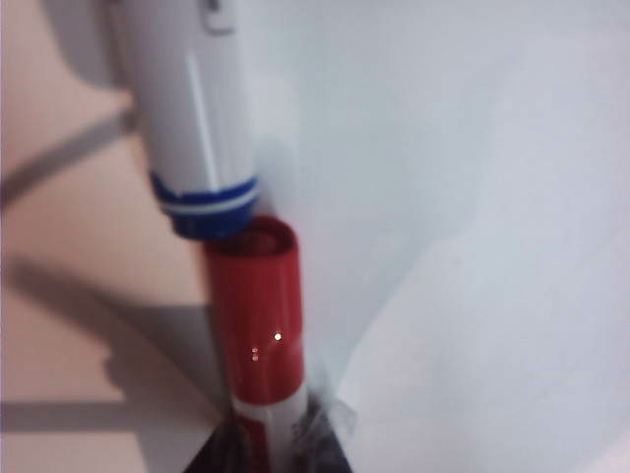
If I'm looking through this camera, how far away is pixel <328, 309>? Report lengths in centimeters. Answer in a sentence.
In this image, the depth of pixel <328, 309> is roughly 9.3 cm.
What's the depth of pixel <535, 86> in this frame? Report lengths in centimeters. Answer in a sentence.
The distance between the lens and pixel <535, 86> is 7.2 cm.
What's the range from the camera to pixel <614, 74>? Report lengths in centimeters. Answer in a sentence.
Measured from the camera, pixel <614, 74> is 7.2 cm away.
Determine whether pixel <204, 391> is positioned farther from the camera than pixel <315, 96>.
yes
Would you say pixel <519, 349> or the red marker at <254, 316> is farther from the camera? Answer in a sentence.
Looking at pixel <519, 349> and the red marker at <254, 316>, the one further back is pixel <519, 349>.
